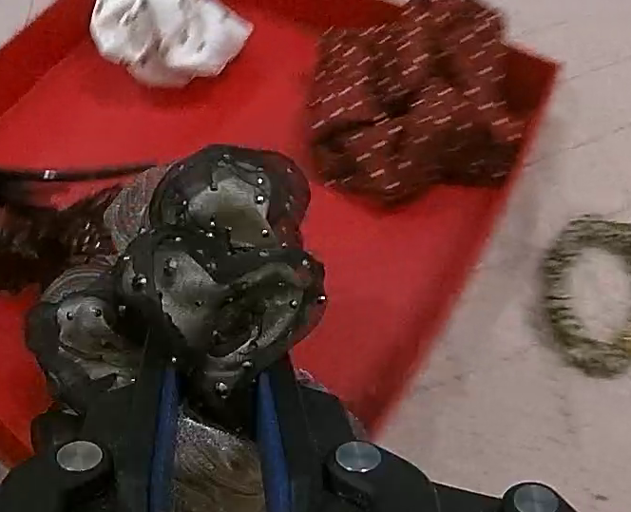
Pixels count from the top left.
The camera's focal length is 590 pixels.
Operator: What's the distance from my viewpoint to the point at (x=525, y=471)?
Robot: In camera coordinates, the point at (x=525, y=471) has a depth of 176 mm.
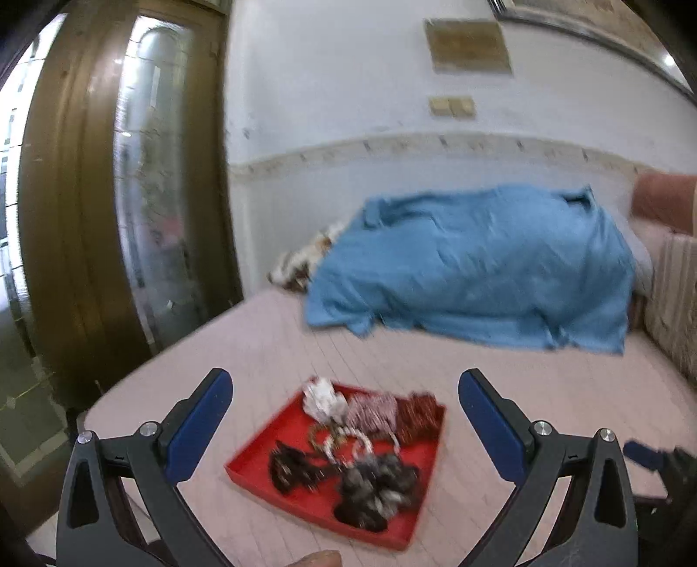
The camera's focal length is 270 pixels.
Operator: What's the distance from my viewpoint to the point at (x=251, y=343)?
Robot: In camera coordinates, the point at (x=251, y=343) has a depth of 632 mm.
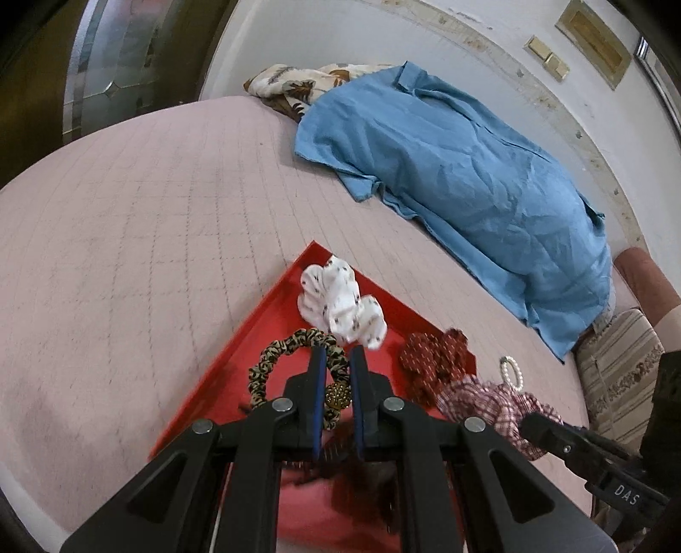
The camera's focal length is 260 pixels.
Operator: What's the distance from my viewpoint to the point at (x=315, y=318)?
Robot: In camera coordinates, the point at (x=315, y=318) has a depth of 215 mm.
